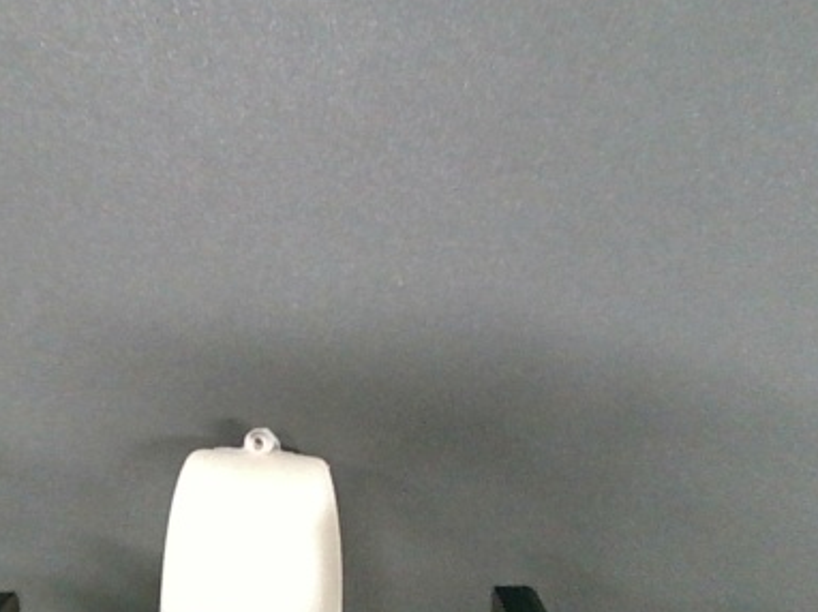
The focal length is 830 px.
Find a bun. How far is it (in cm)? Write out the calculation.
Location: (249, 591)
Endpoints: (161, 584), (341, 584)
Apparent span = 341 − 161 = 180 px
Real span ≈ 3.8 cm
Depth = focal length × real span ÷ apparent span = 830 × 3.8 ÷ 180 = 17.5 cm
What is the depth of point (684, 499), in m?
0.19
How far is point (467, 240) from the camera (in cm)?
18.4
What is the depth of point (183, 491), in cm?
17.5
